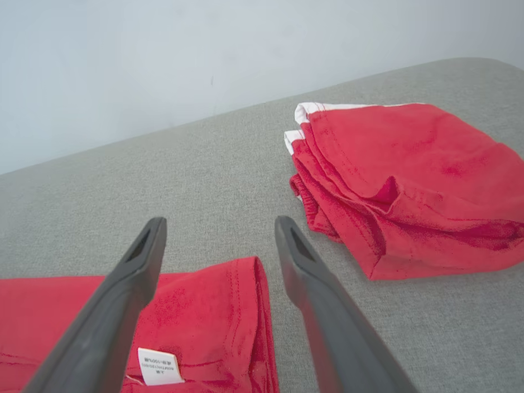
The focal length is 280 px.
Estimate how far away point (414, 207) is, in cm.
15.6
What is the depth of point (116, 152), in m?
0.427
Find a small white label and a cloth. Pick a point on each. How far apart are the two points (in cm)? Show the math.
Small white label: at (159, 363), depth ~ 17.2 cm
Cloth: at (417, 191), depth ~ 16.0 cm
Difference across the image ~ 18.8 cm
Depth difference = 17.2 - 16.0 = 1.2 cm
Straight-line distance = sqrt(difference across the image**2 + depth difference**2) = sqrt(18.8**2 + 1.2**2) = 18.8 cm
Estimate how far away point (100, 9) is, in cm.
46.2
